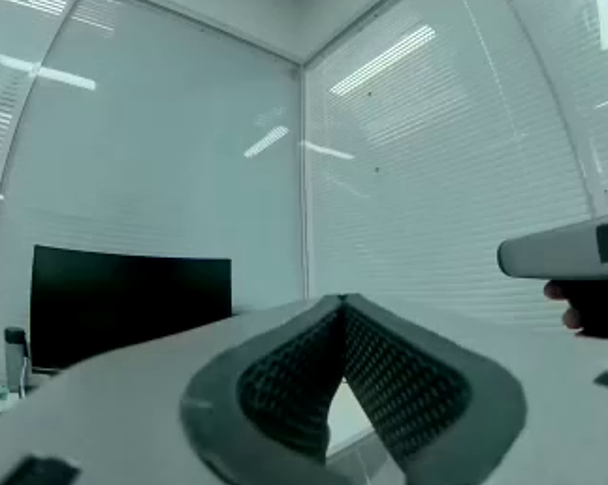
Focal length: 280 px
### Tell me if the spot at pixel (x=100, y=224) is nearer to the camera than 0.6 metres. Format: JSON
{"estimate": false}

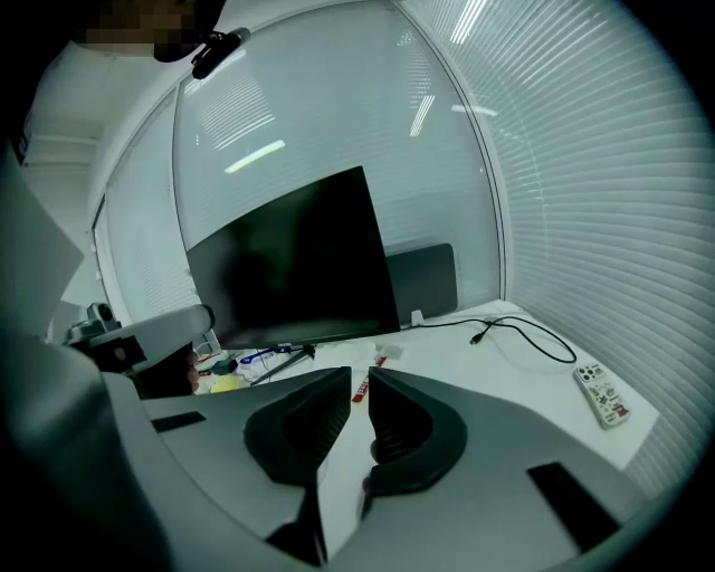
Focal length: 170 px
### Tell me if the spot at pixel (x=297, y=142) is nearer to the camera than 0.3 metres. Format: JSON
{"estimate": false}

